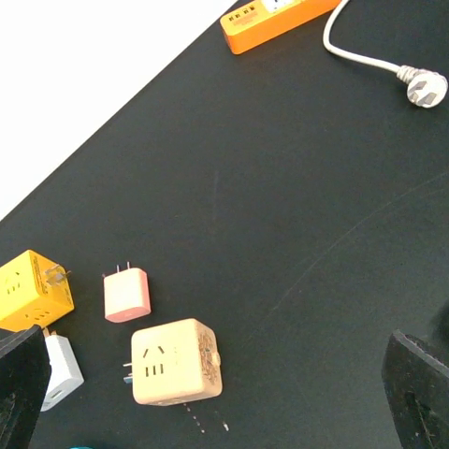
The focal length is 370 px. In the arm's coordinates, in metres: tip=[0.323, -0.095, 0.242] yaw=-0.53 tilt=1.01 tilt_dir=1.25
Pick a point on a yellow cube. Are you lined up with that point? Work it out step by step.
Yellow cube: pixel (26, 290)
Going straight down, the gripper lands at: (311, 413)
Error right in the picture: about -0.254 m
Error up in the picture: about 0.106 m
Picture right, in the arm's axes = (cos(yaw), sin(yaw)) = (cos(-0.53), sin(-0.53)) = (0.863, -0.506)
Picture up, in the arm's axes = (-sin(yaw), cos(yaw)) = (0.506, 0.863)
Move = error right * picture right + error up * picture up = -0.254 * (0.863, -0.506) + 0.106 * (0.506, 0.863) = (-0.166, 0.220) m
New position = tip + move = (0.323, -0.095) + (-0.166, 0.220) = (0.157, 0.125) m
Length of the move = sqrt((-0.166)^2 + 0.220^2) = 0.276 m
Lined up (within 0.02 m)? 0.276 >= 0.02, so no
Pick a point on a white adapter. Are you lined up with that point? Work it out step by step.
White adapter: pixel (62, 369)
Going straight down, the gripper lands at: (311, 413)
Error right in the picture: about -0.223 m
Error up in the picture: about 0.037 m
Picture right, in the arm's axes = (cos(yaw), sin(yaw)) = (cos(-0.53), sin(-0.53)) = (0.863, -0.506)
Picture up, in the arm's axes = (-sin(yaw), cos(yaw)) = (0.506, 0.863)
Move = error right * picture right + error up * picture up = -0.223 * (0.863, -0.506) + 0.037 * (0.506, 0.863) = (-0.174, 0.145) m
New position = tip + move = (0.323, -0.095) + (-0.174, 0.145) = (0.149, 0.050) m
Length of the move = sqrt((-0.174)^2 + 0.145^2) = 0.226 m
Lined up (within 0.02 m)? 0.226 >= 0.02, so no
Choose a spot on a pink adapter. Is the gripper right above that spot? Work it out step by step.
Pink adapter: pixel (127, 294)
Going straight down, the gripper lands at: (311, 413)
Error right in the picture: about -0.161 m
Error up in the picture: about 0.104 m
Picture right, in the arm's axes = (cos(yaw), sin(yaw)) = (cos(-0.53), sin(-0.53)) = (0.863, -0.506)
Picture up, in the arm's axes = (-sin(yaw), cos(yaw)) = (0.506, 0.863)
Move = error right * picture right + error up * picture up = -0.161 * (0.863, -0.506) + 0.104 * (0.506, 0.863) = (-0.086, 0.171) m
New position = tip + move = (0.323, -0.095) + (-0.086, 0.171) = (0.237, 0.076) m
Length of the move = sqrt((-0.086)^2 + 0.171^2) = 0.191 m
Lined up (within 0.02 m)? 0.191 >= 0.02, so no
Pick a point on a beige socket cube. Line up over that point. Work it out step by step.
Beige socket cube: pixel (172, 361)
Going straight down, the gripper lands at: (311, 413)
Error right in the picture: about -0.095 m
Error up in the picture: about 0.034 m
Picture right, in the arm's axes = (cos(yaw), sin(yaw)) = (cos(-0.53), sin(-0.53)) = (0.863, -0.506)
Picture up, in the arm's axes = (-sin(yaw), cos(yaw)) = (0.506, 0.863)
Move = error right * picture right + error up * picture up = -0.095 * (0.863, -0.506) + 0.034 * (0.506, 0.863) = (-0.065, 0.077) m
New position = tip + move = (0.323, -0.095) + (-0.065, 0.077) = (0.258, -0.018) m
Length of the move = sqrt((-0.065)^2 + 0.077^2) = 0.101 m
Lined up before moving (within 0.02 m)? 0.101 >= 0.02, so no
